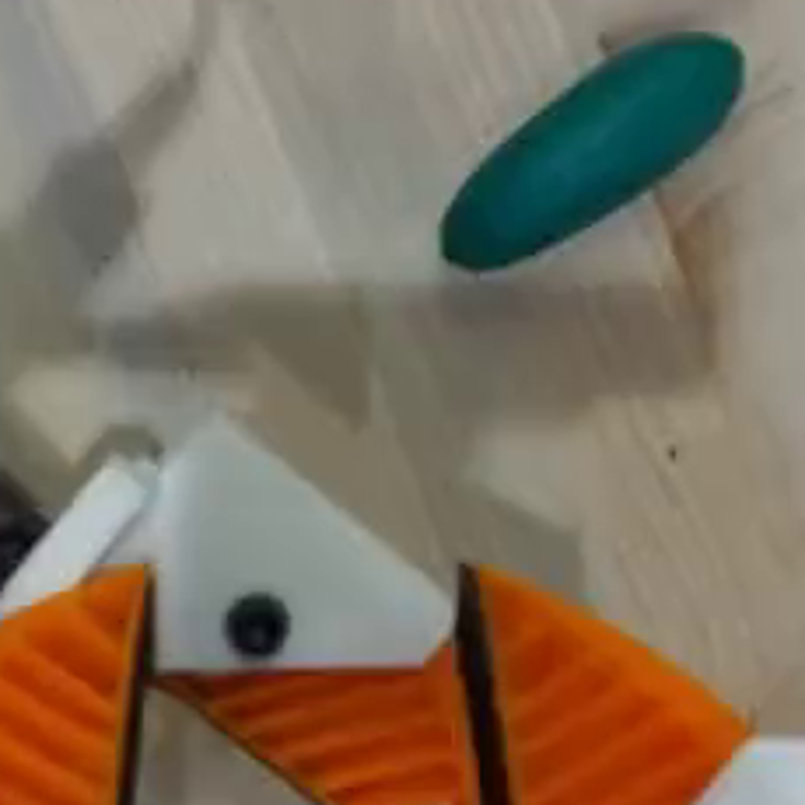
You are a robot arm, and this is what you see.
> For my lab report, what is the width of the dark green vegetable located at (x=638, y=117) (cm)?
around 3.2 cm
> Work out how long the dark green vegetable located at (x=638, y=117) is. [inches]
around 3.5 in
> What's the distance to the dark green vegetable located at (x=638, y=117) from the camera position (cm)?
around 33.1 cm
